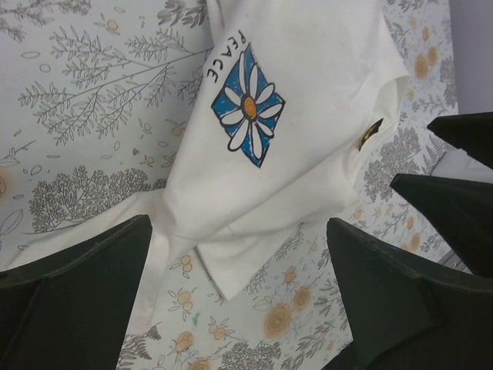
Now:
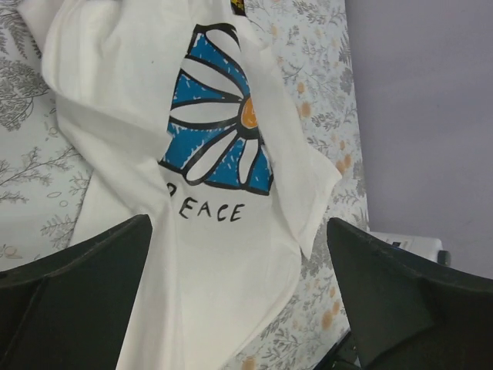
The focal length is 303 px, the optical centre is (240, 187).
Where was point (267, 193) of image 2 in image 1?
hidden
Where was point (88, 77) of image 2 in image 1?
out of view
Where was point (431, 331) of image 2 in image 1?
on the gripper
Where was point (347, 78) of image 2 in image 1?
out of view
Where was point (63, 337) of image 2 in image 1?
on the gripper
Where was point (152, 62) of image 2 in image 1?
out of view
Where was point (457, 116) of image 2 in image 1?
out of view
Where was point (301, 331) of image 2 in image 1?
hidden
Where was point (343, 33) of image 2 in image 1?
out of view
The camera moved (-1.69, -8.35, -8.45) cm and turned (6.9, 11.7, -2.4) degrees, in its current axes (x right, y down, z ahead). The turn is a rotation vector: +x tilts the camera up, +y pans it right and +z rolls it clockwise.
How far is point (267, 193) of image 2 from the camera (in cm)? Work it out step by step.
Same point in image 1: hidden, so can't triangulate
Depth ≈ 46.8 cm
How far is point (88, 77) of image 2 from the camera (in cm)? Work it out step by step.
Same point in image 1: out of view, so can't triangulate
Depth ≈ 29.1 cm
